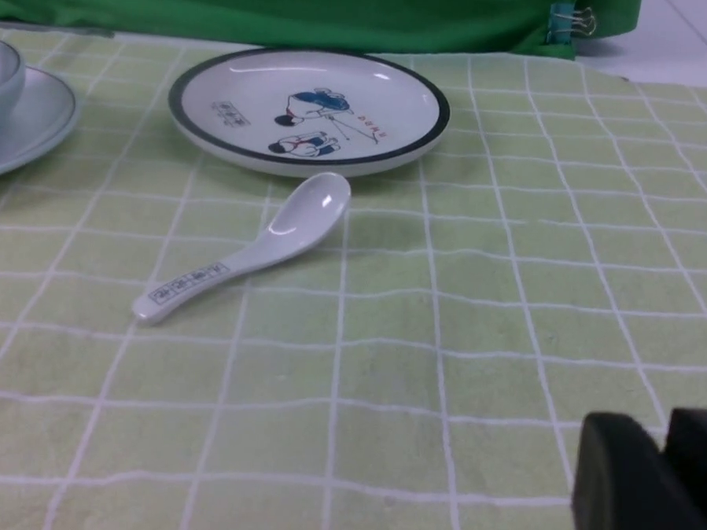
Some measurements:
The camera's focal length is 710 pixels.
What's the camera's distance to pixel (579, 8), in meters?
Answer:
Depth: 0.639 meters.
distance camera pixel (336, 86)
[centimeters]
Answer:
The depth is 52.8 centimeters.
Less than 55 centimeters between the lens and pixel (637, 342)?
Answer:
Yes
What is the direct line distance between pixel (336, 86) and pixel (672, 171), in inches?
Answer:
That's roughly 9.7 inches.
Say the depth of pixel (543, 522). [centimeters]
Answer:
Approximately 26.2 centimeters.
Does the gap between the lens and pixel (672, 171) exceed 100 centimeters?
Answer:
No
